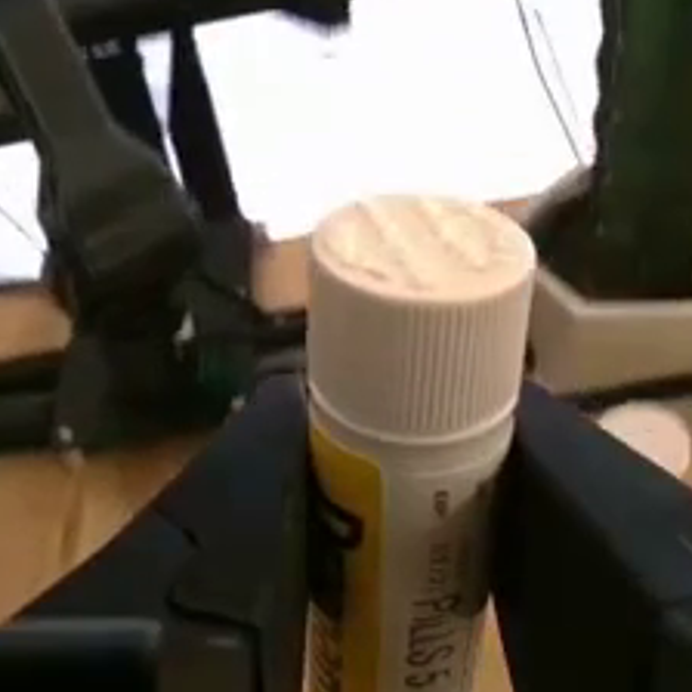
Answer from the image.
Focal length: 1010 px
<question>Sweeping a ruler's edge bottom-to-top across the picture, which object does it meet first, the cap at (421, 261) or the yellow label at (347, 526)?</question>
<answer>the yellow label</answer>
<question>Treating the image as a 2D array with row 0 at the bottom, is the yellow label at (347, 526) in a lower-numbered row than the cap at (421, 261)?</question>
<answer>yes</answer>
